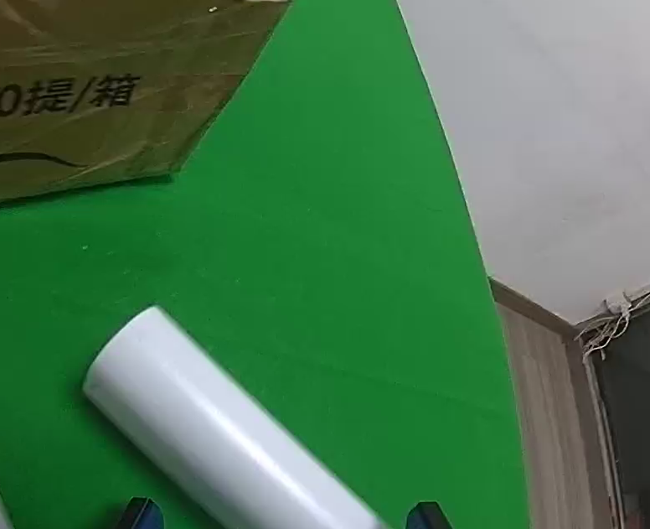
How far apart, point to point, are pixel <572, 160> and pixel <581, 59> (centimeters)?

Best guess: 34cm.

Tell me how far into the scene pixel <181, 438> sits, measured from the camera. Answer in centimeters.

Around 10cm.

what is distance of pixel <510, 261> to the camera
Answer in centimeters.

Depth: 171cm.

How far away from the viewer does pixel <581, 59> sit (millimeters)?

1020mm.

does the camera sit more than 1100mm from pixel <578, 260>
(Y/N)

Y

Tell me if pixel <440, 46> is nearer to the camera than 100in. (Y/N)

Y

